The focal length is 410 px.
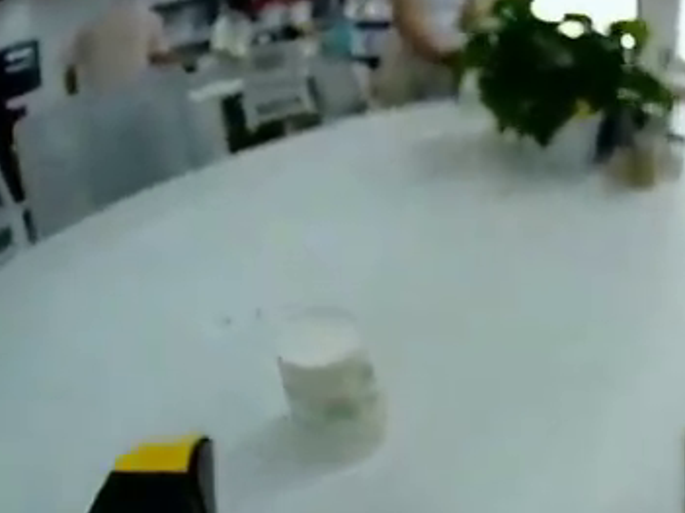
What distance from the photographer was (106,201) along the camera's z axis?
0.819 meters

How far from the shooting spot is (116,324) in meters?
0.423

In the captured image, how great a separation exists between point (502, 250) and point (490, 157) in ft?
1.143

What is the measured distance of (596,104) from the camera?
536 mm

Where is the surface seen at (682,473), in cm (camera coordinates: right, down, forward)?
(20.7, 14.3, 17.2)

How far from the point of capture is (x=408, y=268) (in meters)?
0.432

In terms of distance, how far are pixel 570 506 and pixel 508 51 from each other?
0.596 m

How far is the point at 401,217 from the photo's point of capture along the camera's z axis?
0.539m

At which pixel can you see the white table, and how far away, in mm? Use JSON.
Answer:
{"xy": [553, 311], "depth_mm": 335}

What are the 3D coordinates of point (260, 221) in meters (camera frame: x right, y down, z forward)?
(-0.119, -0.050, 0.590)

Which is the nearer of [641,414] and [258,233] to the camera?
[641,414]

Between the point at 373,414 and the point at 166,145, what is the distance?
84.4 centimetres

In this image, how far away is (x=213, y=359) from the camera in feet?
1.162

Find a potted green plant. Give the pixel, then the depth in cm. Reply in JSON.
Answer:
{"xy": [553, 77], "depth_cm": 51.4}

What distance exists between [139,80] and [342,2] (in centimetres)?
418.0

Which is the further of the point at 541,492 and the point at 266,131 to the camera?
the point at 266,131

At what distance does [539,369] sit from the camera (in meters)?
0.282

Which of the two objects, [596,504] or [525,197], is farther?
[525,197]

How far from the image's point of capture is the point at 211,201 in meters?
0.697

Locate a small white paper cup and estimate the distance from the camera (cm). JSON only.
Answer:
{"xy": [328, 369], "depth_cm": 21.6}
